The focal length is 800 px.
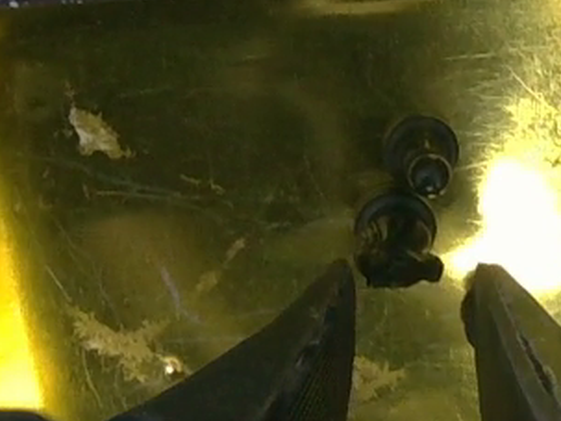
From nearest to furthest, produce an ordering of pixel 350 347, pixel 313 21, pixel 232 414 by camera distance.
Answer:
pixel 232 414 < pixel 350 347 < pixel 313 21

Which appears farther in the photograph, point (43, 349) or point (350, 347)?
point (43, 349)

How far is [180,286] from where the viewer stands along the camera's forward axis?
7.29 inches

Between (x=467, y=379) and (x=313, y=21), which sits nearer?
(x=313, y=21)

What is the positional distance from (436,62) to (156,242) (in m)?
0.072

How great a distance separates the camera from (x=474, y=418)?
0.629 ft

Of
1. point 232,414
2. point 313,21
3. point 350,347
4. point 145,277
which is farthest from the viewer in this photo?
point 145,277

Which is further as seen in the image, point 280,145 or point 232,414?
point 280,145

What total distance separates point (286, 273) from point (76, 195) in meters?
0.047

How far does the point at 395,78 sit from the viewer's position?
0.165 meters

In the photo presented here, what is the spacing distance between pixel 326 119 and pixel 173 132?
0.105ft

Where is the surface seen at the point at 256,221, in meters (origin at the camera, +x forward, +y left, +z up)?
(0.178, 0.005, -0.002)

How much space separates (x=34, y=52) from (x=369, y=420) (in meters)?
0.111

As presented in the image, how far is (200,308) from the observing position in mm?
187

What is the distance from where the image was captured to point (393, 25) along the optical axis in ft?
0.530

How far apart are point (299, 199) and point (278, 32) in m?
0.036

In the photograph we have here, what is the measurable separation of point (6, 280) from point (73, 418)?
0.120ft

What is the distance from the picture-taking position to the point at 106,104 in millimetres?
173

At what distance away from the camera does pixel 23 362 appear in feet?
0.639

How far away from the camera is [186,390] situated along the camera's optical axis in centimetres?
9.1

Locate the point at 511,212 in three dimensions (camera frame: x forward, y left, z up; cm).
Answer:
(17.2, -5.1, -0.1)

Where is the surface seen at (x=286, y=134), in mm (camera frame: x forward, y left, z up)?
(171, -2, 16)

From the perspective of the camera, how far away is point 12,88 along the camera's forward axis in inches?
6.83
